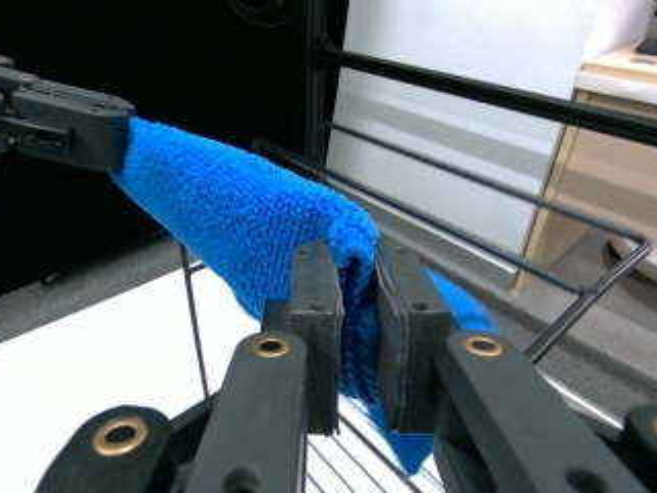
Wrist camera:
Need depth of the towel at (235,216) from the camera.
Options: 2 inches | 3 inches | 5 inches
5 inches
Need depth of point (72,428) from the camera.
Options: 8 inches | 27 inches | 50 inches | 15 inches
15 inches
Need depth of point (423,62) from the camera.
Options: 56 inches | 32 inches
56 inches
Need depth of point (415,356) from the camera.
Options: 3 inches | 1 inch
3 inches
